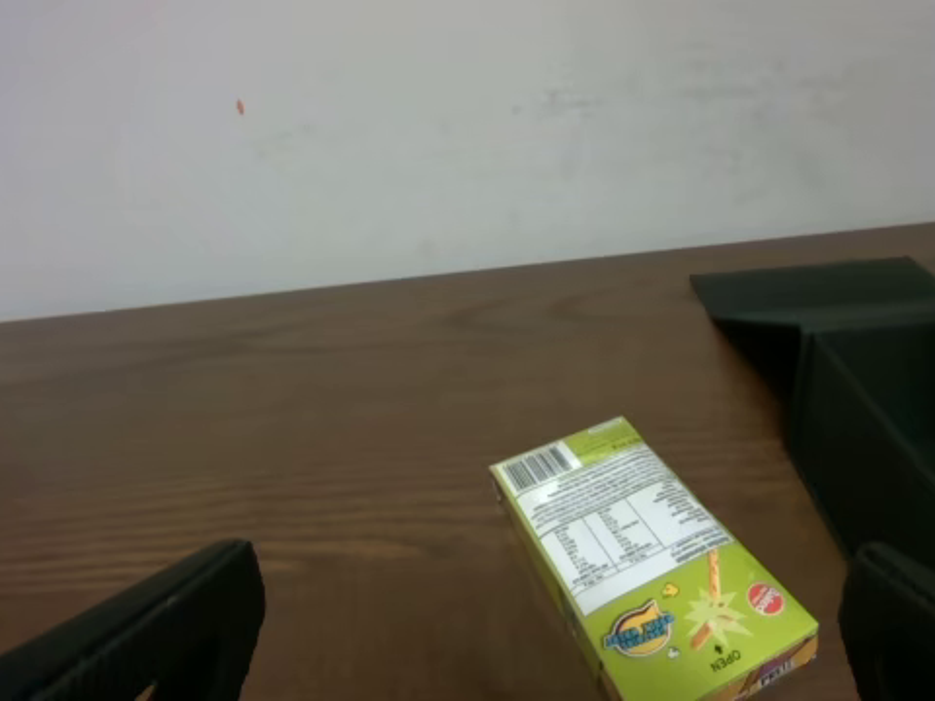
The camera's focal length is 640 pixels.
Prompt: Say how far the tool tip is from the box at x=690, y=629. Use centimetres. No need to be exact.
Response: ~17 centimetres

